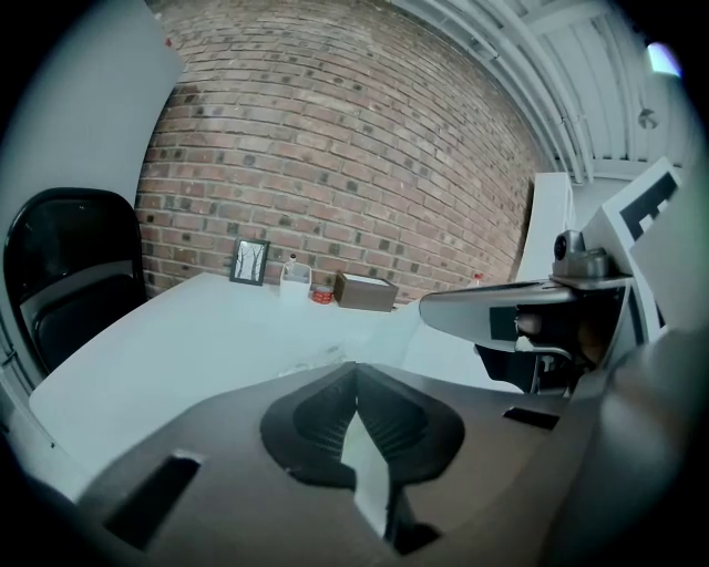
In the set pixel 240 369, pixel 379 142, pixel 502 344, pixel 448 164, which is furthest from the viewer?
pixel 448 164

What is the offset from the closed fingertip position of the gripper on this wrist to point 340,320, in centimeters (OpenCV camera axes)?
(-4.7, 5.4, 34.2)

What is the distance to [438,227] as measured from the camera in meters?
0.697

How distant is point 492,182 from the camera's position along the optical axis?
0.723 m

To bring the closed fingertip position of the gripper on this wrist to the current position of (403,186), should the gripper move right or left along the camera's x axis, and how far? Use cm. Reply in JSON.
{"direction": "right", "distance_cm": 18.6}

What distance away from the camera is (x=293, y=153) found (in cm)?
45.6

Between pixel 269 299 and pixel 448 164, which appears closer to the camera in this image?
pixel 269 299

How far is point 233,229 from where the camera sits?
0.475m

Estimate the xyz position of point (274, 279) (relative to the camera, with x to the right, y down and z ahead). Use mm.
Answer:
(-289, -8, 564)

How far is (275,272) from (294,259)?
0.451 ft

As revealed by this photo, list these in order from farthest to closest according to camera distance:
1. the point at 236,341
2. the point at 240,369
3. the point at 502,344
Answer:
the point at 236,341, the point at 240,369, the point at 502,344

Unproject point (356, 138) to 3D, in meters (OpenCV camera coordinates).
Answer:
(0.005, -0.515, 0.494)

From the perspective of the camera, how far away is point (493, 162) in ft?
2.258

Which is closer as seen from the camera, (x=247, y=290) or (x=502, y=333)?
(x=502, y=333)

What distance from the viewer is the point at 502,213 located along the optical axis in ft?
2.666

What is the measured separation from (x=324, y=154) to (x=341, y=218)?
9.26 inches

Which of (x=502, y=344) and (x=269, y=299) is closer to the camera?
(x=502, y=344)

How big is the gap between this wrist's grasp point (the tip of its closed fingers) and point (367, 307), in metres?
0.452

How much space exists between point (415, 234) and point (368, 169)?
323 mm

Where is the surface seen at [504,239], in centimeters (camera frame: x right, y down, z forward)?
(100.3, -28.2, 88.3)

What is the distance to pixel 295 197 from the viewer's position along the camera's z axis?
0.506 meters

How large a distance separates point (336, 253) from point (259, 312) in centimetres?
33.8

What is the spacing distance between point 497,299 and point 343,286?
459mm

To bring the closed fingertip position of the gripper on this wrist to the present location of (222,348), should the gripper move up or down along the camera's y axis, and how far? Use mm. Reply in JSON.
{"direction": "down", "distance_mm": 61}

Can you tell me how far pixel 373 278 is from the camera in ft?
2.201

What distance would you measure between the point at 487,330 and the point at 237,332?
374 mm

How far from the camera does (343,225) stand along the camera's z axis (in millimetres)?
583
